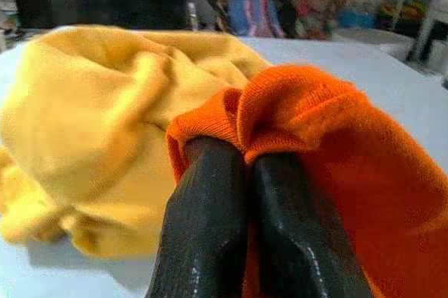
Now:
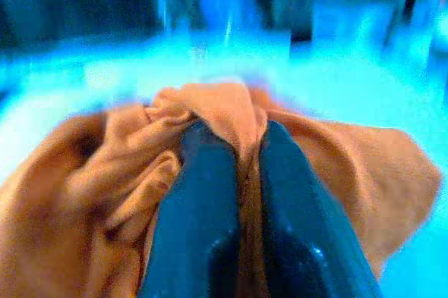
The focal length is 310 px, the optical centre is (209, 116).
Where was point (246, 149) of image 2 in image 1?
moved
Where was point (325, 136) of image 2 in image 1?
moved
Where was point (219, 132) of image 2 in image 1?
moved
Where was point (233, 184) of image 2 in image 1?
on the gripper
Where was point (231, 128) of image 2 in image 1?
moved
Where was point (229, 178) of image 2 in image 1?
on the gripper
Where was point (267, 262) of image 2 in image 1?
on the gripper
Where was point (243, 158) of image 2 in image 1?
moved
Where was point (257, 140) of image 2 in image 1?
moved
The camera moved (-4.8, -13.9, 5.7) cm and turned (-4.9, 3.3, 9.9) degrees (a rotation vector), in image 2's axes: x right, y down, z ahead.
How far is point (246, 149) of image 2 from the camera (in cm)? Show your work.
In image 1: it moved, so can't triangulate
Estimated depth ~ 7.5 cm
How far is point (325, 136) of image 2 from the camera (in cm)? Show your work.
In image 1: it moved, so can't triangulate
Estimated depth ~ 9.4 cm
